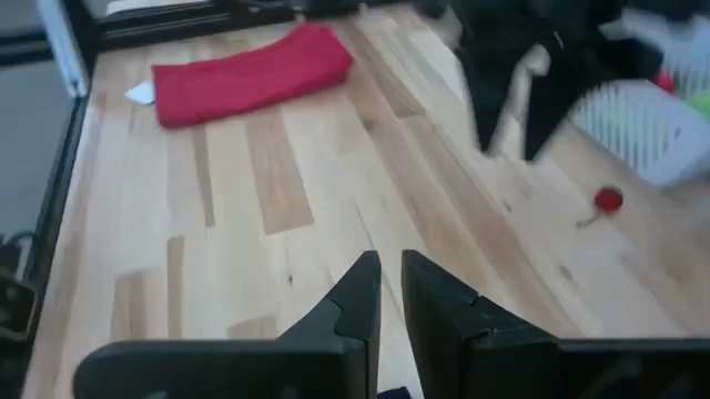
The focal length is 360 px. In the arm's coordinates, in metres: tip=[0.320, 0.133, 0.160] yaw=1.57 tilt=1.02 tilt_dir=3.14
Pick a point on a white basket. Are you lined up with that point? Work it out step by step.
White basket: pixel (651, 129)
Spot straight below the gripper: (368, 384)
Error right in the picture ≈ 0.270 m
Error up in the picture ≈ 0.212 m
Picture right, in the arm's axes = (cos(yaw), sin(yaw)) = (cos(1.57), sin(1.57)) = (0.001, 1.000)
Picture up, in the arm's axes = (-sin(yaw), cos(yaw)) = (-1.000, 0.001)
Move = error right × picture right + error up × picture up = 0.270 × (0.001, 1.000) + 0.212 × (-1.000, 0.001) = (-0.212, 0.270) m
Goal = tip + move = (0.320, 0.133) + (-0.212, 0.270) = (0.108, 0.403) m
Length of the move = √((-0.212)² + 0.270²) = 0.343 m
Lined up (within 0.02 m)? 0.343 ≥ 0.02, so no
